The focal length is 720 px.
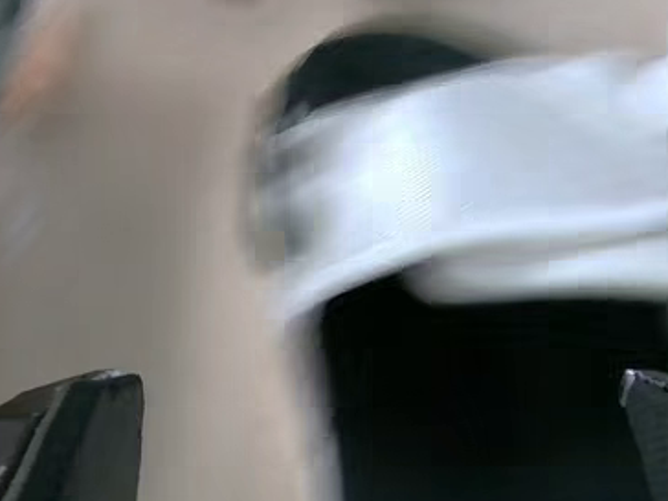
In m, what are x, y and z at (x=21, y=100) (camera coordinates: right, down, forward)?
(-0.128, -0.061, 0.298)

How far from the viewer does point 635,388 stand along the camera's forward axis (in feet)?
0.327

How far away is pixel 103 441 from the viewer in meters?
0.078

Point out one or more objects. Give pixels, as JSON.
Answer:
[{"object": "black footbed", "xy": [496, 485]}]

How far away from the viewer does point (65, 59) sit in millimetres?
316

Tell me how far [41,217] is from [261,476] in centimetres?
13.0

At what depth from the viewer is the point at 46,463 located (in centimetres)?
6.5

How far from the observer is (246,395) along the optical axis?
176 mm

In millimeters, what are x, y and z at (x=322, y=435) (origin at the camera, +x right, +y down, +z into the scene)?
(-3, 43, 164)

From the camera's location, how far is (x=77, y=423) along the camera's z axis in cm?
7.2

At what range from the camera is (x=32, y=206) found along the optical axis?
24.6 centimetres

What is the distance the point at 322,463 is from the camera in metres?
0.160
